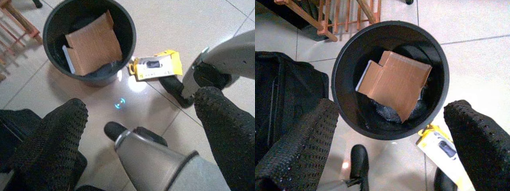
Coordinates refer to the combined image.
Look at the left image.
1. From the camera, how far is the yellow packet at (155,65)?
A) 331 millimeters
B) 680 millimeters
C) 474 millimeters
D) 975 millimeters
B
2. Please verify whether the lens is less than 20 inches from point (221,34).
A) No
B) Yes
A
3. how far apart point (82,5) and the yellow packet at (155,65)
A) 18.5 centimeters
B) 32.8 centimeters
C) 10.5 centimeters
B
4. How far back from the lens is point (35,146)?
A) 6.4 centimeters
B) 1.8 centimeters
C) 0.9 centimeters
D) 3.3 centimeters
A
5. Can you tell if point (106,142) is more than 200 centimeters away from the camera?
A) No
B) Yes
A
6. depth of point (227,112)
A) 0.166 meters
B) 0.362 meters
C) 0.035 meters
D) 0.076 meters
D
